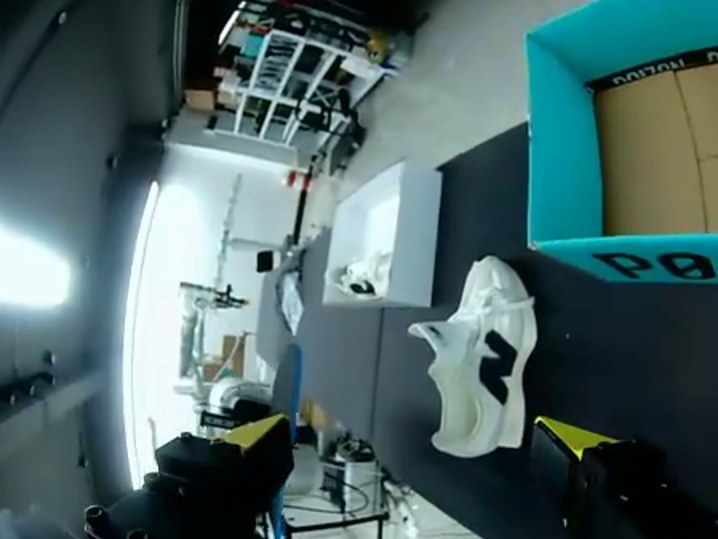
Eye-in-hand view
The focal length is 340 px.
Prompt: In terms of depth, which comes first from the camera: the surface at (376, 152) or the surface at (429, 167)?
Response: The surface at (429, 167), by the look of it.

Prompt: For this image, is the camera closer to the surface at (517, 235) or not, when compared with the surface at (702, 291)?
Response: No

Prompt: Report the depth value at the surface at (147, 131). Give it in feet.
Response: Approximately 13.9 feet.

Prompt: Pick the farther one: the surface at (664, 179) or the surface at (445, 114).
Response: That would be the surface at (445, 114).

